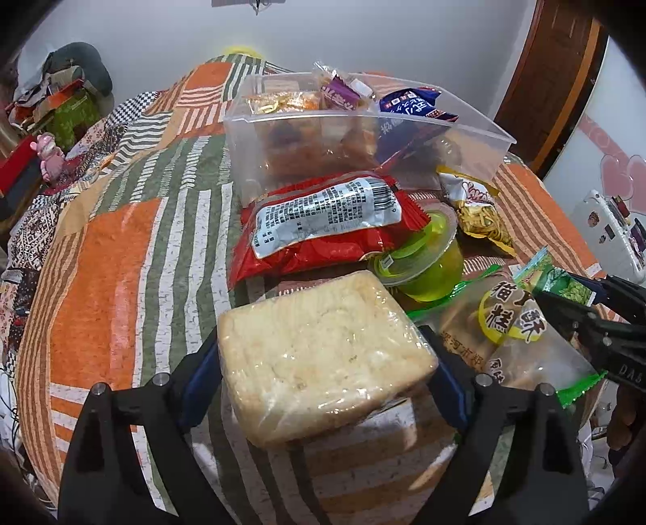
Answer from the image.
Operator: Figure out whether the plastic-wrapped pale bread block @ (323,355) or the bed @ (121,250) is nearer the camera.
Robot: the plastic-wrapped pale bread block
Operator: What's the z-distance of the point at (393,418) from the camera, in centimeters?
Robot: 10 centimeters
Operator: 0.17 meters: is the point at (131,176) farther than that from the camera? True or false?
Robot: true
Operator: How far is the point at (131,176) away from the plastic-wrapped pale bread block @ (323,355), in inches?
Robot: 12 inches
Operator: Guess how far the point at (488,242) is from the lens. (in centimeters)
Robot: 17 centimeters
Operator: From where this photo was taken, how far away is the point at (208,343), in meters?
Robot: 0.09 meters
